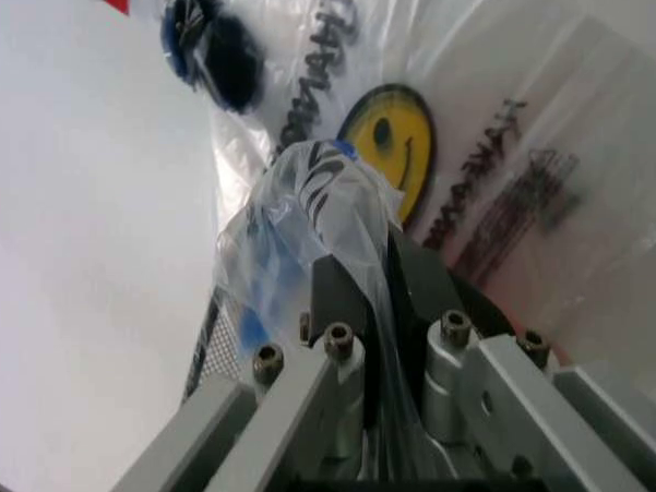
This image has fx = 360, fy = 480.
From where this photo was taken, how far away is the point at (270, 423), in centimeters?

6.7 centimeters

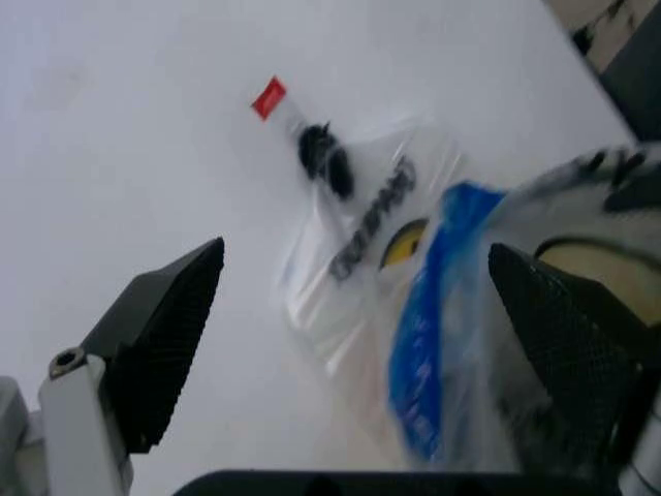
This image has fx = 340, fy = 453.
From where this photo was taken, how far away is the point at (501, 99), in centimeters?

57.5 centimeters

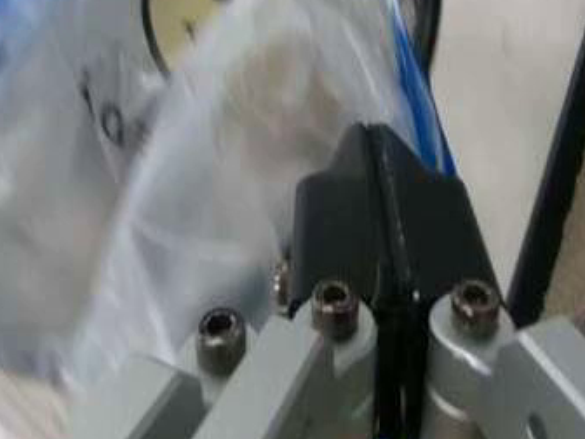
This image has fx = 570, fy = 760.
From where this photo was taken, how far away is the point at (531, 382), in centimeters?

7.3 centimeters

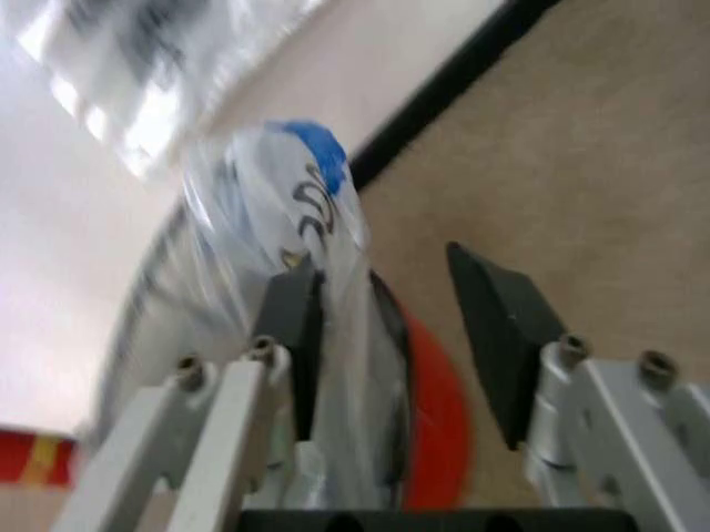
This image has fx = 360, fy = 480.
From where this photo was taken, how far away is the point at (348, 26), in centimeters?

39.9 centimeters

